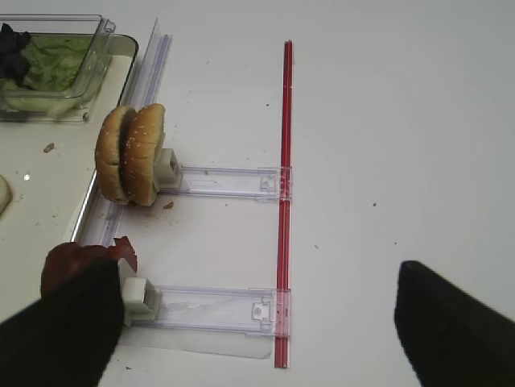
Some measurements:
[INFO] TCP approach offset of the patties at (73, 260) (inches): 5.9
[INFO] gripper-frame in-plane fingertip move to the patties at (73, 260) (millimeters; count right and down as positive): -135, 85
